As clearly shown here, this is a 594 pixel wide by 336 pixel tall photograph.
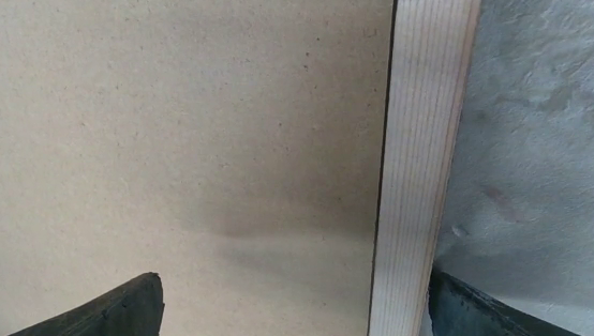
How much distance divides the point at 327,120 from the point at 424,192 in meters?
0.031

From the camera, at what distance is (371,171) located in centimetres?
12.8

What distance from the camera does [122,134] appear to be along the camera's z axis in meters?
0.158

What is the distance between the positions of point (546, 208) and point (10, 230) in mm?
228

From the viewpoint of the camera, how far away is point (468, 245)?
5.36 inches

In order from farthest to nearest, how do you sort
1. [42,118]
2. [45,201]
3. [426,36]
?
[45,201] > [42,118] > [426,36]

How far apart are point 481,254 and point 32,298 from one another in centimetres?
24.0

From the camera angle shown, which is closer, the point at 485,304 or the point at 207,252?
the point at 485,304

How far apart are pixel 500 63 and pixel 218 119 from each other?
7.7cm

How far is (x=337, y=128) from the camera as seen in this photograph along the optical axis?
4.94 inches

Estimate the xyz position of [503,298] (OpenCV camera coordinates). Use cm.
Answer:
(6.5, 4.1, 14.2)

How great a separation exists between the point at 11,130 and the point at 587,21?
7.41 inches

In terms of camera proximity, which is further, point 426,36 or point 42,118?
point 42,118

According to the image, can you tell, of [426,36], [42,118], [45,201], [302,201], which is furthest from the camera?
[45,201]

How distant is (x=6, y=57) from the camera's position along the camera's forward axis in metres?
0.159

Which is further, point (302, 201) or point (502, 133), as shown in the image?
point (302, 201)

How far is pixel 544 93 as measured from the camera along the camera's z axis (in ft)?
0.348

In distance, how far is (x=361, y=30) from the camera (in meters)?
0.110

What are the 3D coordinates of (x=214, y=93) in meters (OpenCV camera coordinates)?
(-0.023, -0.021, 0.135)

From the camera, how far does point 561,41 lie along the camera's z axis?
0.326 ft

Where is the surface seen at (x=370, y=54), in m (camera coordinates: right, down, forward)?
(0.017, -0.027, 0.112)

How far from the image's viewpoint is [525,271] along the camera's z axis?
13.3cm
